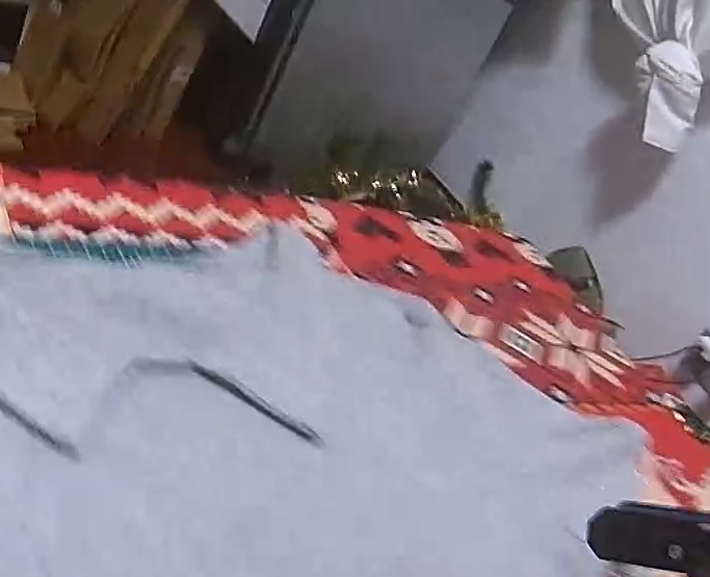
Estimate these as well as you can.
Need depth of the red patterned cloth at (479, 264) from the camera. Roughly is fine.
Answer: 626 mm
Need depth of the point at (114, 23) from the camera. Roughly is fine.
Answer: 1527 mm
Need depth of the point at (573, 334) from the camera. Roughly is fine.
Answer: 606 mm
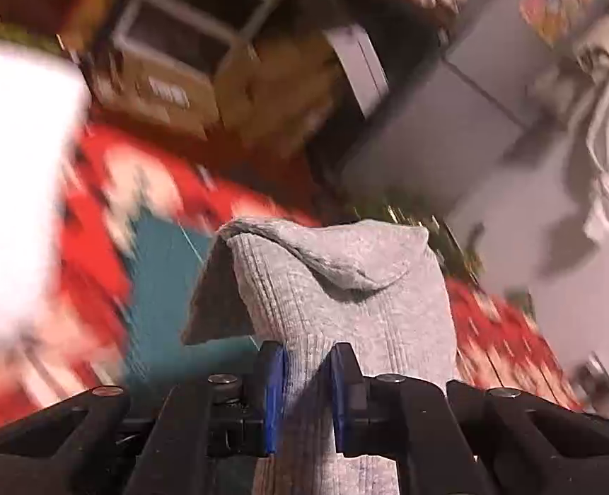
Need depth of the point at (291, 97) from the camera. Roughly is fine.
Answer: 1697 mm
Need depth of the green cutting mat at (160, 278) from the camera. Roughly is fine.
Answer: 366 mm
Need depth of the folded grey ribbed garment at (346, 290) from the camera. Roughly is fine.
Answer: 184 mm
